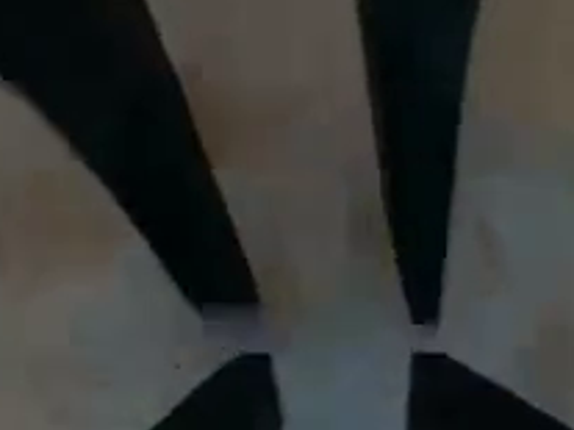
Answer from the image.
Q1. In three-dimensional space, how far apart are pixel column 292, row 262 and pixel column 237, row 12?
[A] 79 mm [B] 42 mm
A1. [A]

Q2. How far would I have to move to get from pixel column 189, row 237 to pixel column 67, row 104 in a straight line?
[A] 53 mm [B] 27 mm
A2. [B]

Q3. For the log: distance between pixel column 400, row 370 and pixel column 259, row 37?
[A] 35 mm [B] 20 mm [C] 62 mm [D] 109 mm
A3. [D]

Q4. Compare pixel column 483, row 248 with pixel column 67, row 104: which one is closer to the camera?
[A] pixel column 483, row 248 [B] pixel column 67, row 104
A4. [B]

Q5. Which is the more faraway one, pixel column 189, row 237 or pixel column 259, row 37?
[A] pixel column 259, row 37 [B] pixel column 189, row 237
A5. [A]

Q6. What's the z-distance of pixel column 400, row 370 from the camera?
[A] 263 mm [B] 425 mm
A6. [A]

